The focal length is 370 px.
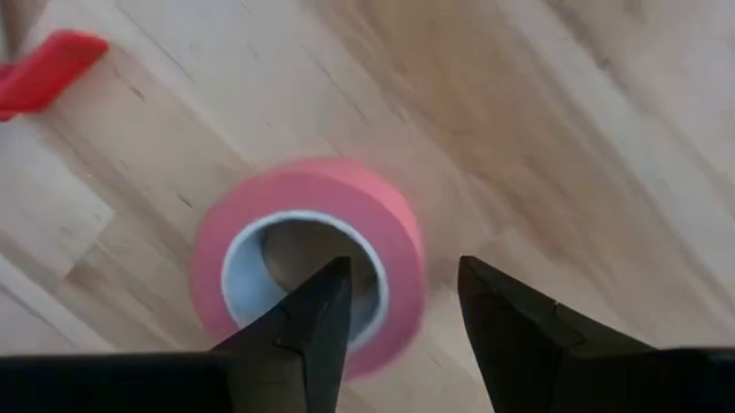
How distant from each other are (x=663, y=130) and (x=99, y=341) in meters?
0.199

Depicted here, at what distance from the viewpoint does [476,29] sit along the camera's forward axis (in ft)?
0.322

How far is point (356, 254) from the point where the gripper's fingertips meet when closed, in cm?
1.8

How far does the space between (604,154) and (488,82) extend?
0.126ft

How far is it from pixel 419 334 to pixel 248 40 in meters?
0.105

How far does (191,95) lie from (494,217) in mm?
97

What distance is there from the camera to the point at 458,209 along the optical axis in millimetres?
111

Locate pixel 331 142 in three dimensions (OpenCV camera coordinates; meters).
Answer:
(-0.013, -0.019, 0.110)

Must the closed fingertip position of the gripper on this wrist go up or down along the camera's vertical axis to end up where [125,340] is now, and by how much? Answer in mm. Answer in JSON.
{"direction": "down", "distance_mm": 31}

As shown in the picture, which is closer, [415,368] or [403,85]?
[403,85]

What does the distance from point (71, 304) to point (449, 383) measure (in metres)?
0.139

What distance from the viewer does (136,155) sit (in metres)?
0.117

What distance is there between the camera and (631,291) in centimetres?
11.3

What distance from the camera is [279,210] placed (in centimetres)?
9.5

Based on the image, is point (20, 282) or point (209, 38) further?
point (20, 282)

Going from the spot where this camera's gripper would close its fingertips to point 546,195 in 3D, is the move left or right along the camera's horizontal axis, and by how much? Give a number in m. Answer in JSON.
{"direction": "right", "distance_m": 0.039}

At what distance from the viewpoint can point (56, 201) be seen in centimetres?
12.4

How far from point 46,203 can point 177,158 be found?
0.052 m

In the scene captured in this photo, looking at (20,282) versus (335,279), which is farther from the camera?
(20,282)

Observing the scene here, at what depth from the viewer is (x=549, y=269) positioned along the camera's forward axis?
0.114 m

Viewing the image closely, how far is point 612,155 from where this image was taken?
103mm

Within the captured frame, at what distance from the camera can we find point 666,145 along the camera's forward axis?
101mm

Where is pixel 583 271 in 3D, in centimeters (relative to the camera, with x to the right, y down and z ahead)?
(6.4, 2.0, 11.3)

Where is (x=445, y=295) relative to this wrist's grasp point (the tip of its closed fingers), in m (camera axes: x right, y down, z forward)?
(0.012, 0.010, 0.010)

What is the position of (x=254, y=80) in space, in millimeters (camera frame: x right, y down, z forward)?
(-35, -37, 107)
